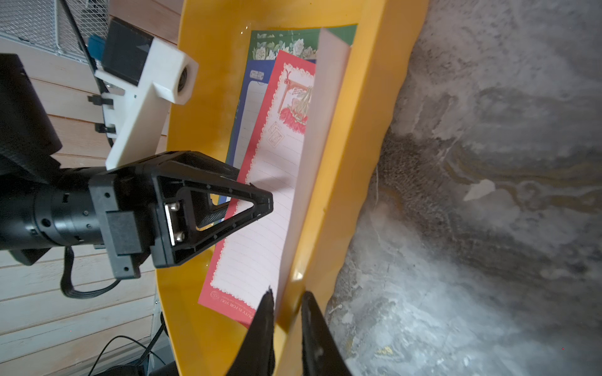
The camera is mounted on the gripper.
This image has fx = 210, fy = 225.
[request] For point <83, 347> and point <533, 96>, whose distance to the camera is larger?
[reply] point <83, 347>
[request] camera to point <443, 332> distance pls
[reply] roughly 109 mm
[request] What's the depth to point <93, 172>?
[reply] roughly 141 mm
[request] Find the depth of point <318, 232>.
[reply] roughly 81 mm
